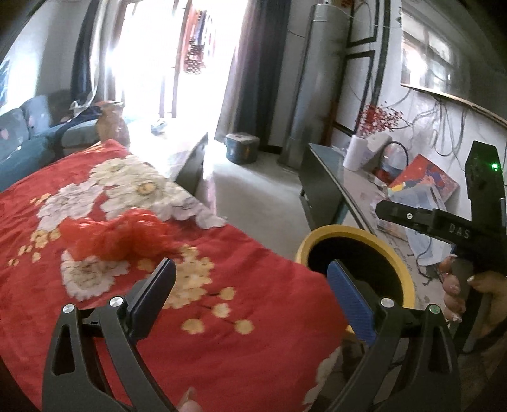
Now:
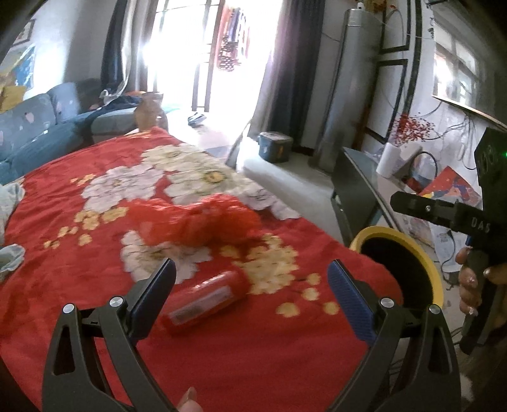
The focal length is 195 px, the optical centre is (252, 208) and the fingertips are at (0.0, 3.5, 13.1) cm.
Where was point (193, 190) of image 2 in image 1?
[125, 204]
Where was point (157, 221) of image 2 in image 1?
[81, 238]
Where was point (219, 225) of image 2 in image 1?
[131, 239]
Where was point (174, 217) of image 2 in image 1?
[94, 234]
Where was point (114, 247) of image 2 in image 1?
[56, 263]
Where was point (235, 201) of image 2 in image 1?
[146, 215]
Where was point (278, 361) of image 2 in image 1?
[179, 377]
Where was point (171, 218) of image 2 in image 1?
[92, 235]
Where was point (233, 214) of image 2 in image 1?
[140, 228]
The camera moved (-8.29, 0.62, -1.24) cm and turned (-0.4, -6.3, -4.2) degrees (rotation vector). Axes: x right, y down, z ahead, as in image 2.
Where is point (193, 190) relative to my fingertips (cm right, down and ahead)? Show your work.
In image 1: (125, 204)
Lens distortion: too large to triangulate
Depth by eye: about 30.7 cm
Right of the camera: about -9.5 cm
Down from the camera: about -2.9 cm
Offset = (right, down, depth) - fingertips = (-9.5, -2.9, 30.7) - (0.0, 3.5, 13.1) = (-9.5, -6.4, 17.6) cm
Would closing now pinch that exact spot? no
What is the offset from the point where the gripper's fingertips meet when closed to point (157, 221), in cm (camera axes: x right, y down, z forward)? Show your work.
In image 1: (81, 238)
Lens distortion: too large to triangulate
Depth by eye: about 19.6 cm
Right of the camera: about -10.4 cm
Down from the camera: about 1.4 cm
Offset = (right, down, depth) - fingertips = (-10.4, 1.4, 19.6) - (0.0, 3.5, 13.1) = (-10.4, -2.1, 6.5) cm
Would closing now pinch that exact spot? no
